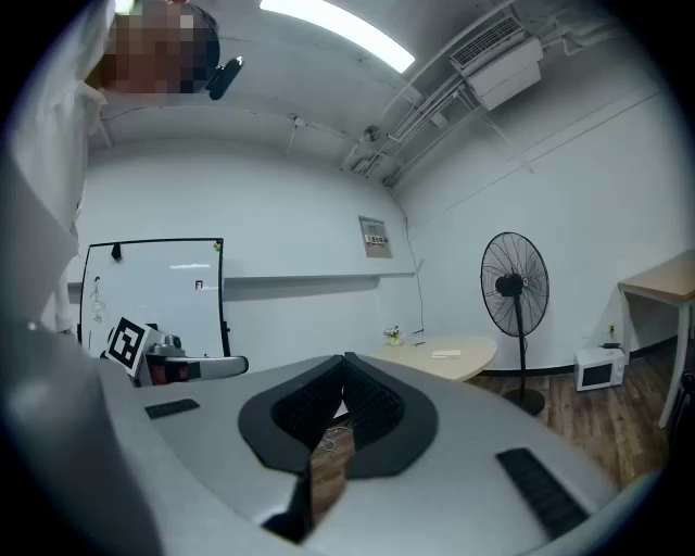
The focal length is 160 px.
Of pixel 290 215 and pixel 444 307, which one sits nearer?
pixel 290 215

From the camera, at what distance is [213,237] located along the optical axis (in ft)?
3.64

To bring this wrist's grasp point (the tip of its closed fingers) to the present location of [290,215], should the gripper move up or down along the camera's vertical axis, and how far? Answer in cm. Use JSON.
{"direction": "up", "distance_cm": 65.0}

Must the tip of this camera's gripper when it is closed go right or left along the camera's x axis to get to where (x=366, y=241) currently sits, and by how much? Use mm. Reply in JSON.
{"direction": "right", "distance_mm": 238}

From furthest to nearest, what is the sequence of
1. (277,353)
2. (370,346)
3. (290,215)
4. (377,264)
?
(377,264) > (370,346) > (290,215) > (277,353)

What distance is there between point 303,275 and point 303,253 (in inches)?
8.33

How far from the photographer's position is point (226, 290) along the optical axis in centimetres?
118.5

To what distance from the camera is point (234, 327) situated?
3.753ft

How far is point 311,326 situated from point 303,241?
81.1 centimetres

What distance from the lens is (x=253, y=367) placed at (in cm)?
112.9

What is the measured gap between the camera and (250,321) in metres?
1.23

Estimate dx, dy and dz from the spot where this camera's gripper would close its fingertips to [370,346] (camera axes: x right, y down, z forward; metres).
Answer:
(0.265, 0.755, 1.651)

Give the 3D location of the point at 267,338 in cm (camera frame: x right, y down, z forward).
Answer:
(-68.0, 53.3, 126.1)

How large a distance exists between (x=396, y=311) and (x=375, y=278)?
49.4 centimetres

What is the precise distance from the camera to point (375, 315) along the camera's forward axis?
6.262ft

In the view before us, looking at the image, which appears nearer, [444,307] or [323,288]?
[323,288]

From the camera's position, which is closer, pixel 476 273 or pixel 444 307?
pixel 476 273

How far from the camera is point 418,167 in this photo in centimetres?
220.4

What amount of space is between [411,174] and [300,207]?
1.93 meters

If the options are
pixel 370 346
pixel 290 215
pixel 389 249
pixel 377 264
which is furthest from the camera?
pixel 389 249

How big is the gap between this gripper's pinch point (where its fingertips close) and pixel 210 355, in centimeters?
120.1

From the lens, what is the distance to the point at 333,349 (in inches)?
60.45

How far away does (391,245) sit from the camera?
219.6 cm

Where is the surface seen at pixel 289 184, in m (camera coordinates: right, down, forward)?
(-0.649, -1.014, 1.629)

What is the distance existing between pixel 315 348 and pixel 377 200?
216.7 centimetres

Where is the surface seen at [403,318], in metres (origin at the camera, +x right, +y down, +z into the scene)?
(0.709, 0.555, 2.007)

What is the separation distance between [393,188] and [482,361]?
283.0cm
